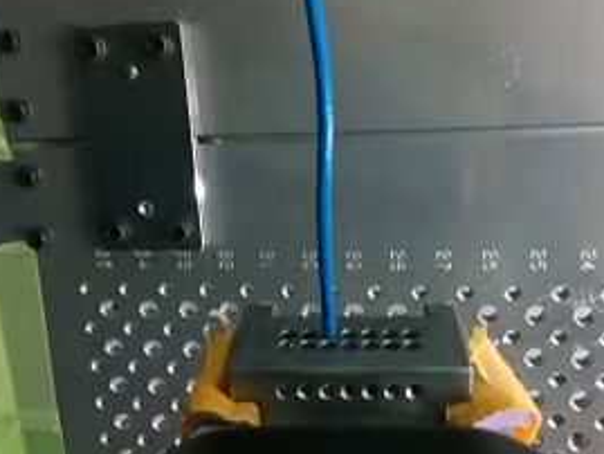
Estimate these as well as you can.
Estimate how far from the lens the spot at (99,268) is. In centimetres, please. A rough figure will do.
33 centimetres
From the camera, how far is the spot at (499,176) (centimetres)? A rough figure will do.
28 centimetres
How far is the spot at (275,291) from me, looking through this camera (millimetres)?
312 millimetres
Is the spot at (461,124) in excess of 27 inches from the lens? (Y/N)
N
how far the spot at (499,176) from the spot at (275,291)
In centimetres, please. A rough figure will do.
11 centimetres
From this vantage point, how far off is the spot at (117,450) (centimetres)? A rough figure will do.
35 centimetres
